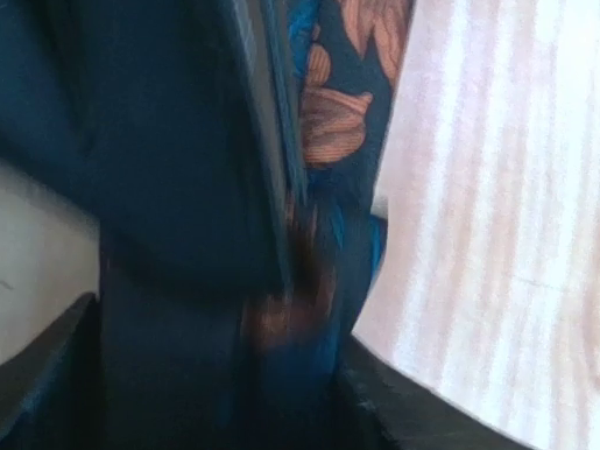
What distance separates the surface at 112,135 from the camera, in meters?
0.089 m.
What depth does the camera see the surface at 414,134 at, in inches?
6.2 in.
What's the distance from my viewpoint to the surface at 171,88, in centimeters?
8.3 cm.
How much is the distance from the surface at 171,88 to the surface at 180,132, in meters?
0.007 m.
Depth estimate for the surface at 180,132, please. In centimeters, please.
8.8 cm.
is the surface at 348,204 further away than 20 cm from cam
No.
